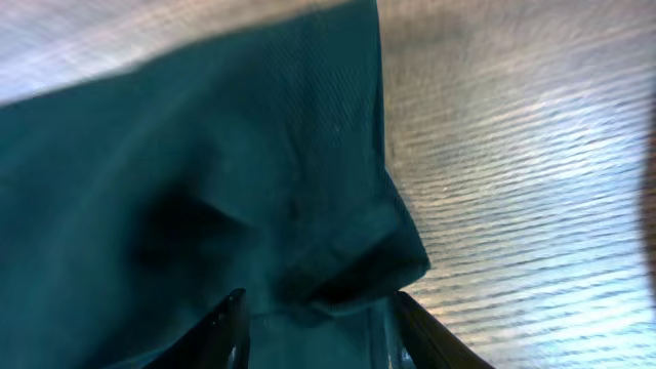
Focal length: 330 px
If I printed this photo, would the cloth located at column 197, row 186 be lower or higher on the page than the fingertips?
higher
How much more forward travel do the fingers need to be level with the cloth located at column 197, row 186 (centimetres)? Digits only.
4.1
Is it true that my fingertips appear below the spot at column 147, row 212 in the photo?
yes
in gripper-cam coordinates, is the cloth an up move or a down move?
up
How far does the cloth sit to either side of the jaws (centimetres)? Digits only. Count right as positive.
-4.8
